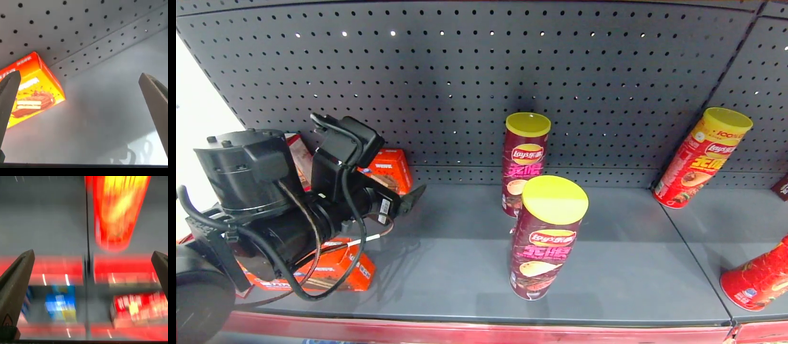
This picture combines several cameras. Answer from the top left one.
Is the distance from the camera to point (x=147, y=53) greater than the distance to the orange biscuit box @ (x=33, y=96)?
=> yes
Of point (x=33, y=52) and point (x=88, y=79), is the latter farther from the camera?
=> yes
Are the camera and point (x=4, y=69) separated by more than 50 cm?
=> no
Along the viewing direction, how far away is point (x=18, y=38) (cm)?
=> approximately 19.7 cm
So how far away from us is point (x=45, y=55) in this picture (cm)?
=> approximately 23.6 cm
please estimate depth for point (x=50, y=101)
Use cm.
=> approximately 26.0 cm
